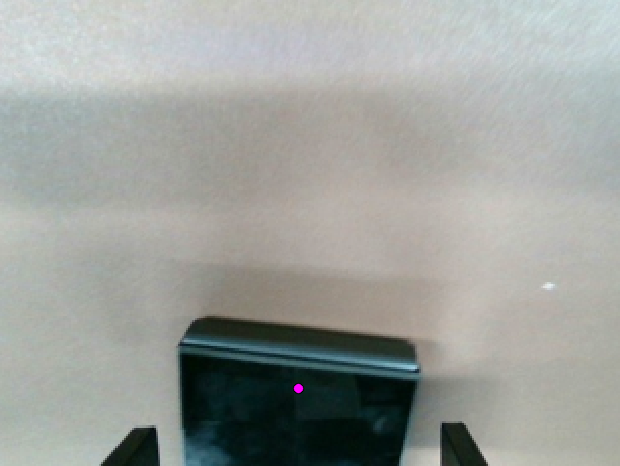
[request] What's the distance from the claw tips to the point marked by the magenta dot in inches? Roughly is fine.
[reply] 1
